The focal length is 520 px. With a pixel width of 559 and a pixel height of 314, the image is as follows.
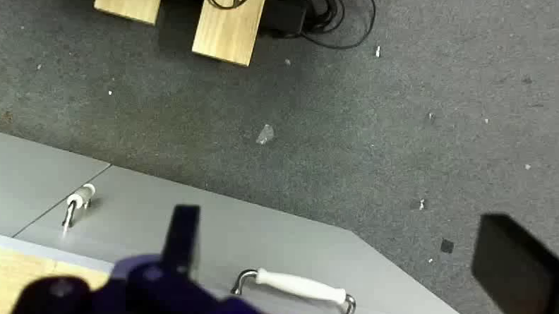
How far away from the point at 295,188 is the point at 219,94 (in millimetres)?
258

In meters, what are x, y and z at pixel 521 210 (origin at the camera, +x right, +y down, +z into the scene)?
(0.547, 0.124, 1.232)

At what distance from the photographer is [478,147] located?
47.27 inches

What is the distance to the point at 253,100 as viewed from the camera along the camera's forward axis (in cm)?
109.3

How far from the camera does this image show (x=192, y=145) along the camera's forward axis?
107.1 centimetres

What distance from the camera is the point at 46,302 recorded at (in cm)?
9.7

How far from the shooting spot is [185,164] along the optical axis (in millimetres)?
1070

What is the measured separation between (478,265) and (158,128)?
0.946 meters

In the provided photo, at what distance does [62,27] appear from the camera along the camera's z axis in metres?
1.010

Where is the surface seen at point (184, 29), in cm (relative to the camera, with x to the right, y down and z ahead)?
(-19.5, -25.9, 105.6)

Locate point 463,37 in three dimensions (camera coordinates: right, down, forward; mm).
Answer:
(392, -256, 1177)

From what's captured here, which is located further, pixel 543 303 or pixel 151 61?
pixel 151 61

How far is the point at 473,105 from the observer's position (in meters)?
1.192

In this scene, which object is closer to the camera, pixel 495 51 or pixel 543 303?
pixel 543 303

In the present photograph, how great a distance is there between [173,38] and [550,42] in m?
0.826

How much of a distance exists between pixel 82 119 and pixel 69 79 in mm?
84

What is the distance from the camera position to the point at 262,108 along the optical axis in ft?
3.599

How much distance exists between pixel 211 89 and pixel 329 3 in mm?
307

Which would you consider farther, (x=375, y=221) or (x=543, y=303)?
(x=375, y=221)

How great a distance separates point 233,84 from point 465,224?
609 mm

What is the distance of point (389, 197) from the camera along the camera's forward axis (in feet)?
3.823
